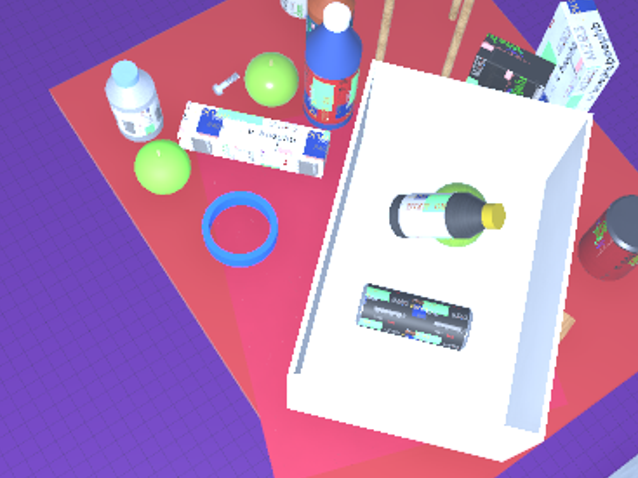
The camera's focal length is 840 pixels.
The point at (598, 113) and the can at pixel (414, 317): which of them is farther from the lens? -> The point at (598, 113)
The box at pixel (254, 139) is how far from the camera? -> About 42.2 inches
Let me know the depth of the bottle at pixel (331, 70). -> About 39.1 inches
